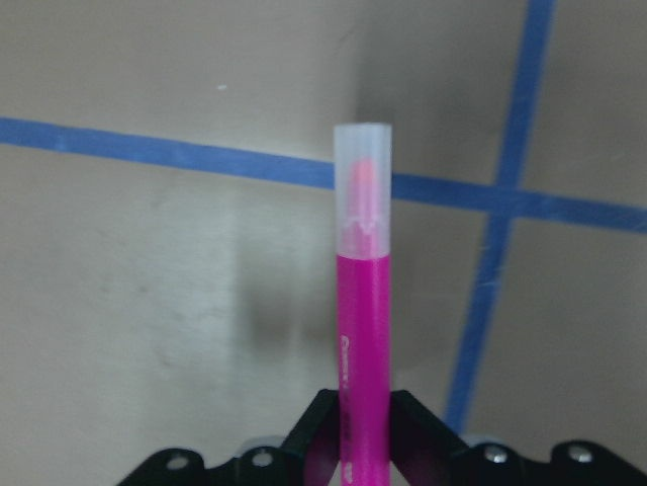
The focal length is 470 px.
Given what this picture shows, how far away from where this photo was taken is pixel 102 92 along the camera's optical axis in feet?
0.580

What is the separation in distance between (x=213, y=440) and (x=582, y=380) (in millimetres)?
154

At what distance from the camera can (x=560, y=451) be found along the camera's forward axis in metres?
0.102

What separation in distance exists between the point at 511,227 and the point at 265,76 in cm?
11.1

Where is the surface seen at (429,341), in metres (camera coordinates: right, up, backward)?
(0.042, -0.039, -0.189)

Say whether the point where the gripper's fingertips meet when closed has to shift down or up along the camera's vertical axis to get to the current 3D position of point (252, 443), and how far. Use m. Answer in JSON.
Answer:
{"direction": "down", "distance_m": 0.025}

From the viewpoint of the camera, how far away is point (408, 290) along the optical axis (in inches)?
7.35

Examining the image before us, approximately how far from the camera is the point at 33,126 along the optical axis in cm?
17.8

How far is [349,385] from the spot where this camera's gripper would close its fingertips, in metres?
0.034

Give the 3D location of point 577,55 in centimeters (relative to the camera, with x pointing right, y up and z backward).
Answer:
(9.5, 7.2, -17.6)

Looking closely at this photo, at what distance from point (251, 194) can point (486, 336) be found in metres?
0.110

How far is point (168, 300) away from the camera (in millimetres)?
186

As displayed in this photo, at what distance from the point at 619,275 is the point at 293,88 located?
5.82 inches

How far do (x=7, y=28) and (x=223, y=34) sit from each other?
0.081m

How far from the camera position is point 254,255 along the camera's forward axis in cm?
18.4

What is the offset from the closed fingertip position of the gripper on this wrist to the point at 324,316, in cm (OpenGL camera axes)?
(-1.3, 2.9, -2.7)

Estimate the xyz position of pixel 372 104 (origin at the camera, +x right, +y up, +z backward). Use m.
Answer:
(0.018, 0.053, -0.178)

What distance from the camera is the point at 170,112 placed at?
17.8 cm

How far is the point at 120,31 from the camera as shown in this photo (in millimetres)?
174

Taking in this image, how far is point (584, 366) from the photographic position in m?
0.191

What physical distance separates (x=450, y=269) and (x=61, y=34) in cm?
17.3

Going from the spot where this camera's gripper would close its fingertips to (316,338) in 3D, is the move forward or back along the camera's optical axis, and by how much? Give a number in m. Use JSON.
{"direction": "forward", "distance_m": 0.029}
